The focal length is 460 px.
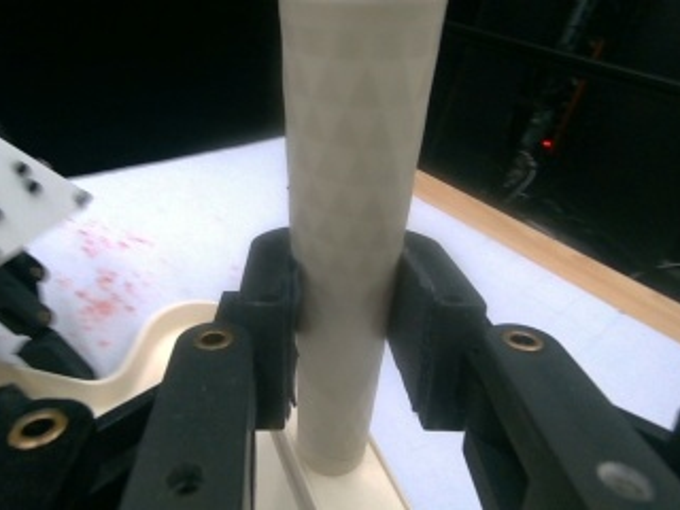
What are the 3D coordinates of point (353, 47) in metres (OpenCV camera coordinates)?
(0.002, -0.029, 0.064)

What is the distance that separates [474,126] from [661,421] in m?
1.32

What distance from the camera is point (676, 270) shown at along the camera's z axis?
5.012ft

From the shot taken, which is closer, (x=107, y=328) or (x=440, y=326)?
(x=440, y=326)

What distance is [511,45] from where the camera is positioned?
1.08 metres

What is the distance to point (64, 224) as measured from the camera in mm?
354

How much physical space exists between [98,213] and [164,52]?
0.78 metres

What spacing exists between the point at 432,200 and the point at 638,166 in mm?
1393

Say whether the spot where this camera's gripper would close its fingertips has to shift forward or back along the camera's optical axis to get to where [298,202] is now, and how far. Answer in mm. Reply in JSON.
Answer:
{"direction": "back", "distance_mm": 29}

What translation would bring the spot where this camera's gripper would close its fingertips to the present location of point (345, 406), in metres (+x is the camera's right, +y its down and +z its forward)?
(0.001, 0.031, 0.002)

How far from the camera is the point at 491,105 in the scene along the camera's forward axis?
4.764 ft

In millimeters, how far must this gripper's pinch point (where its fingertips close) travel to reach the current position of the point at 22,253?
181

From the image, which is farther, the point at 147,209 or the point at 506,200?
the point at 506,200

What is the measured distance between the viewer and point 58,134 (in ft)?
3.01

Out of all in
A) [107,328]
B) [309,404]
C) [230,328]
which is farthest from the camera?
[107,328]

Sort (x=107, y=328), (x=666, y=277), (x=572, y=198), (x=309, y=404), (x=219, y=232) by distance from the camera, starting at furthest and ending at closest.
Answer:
1. (x=572, y=198)
2. (x=666, y=277)
3. (x=219, y=232)
4. (x=107, y=328)
5. (x=309, y=404)

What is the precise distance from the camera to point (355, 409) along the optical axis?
0.12 metres

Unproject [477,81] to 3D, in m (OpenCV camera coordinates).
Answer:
(0.406, -0.518, 1.411)

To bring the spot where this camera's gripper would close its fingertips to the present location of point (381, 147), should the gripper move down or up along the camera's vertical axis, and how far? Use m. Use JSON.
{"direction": "up", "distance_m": 0.023}

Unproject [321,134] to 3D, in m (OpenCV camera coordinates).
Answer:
(-0.003, -0.019, 0.073)

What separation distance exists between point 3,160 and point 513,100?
151.2 cm

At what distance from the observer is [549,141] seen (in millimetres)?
1873

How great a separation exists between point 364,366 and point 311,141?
54 mm

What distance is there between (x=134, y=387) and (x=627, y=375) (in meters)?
0.31

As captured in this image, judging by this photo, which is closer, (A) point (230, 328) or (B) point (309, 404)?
(A) point (230, 328)

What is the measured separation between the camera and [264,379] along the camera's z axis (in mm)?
78

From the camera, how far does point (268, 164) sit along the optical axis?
0.50m
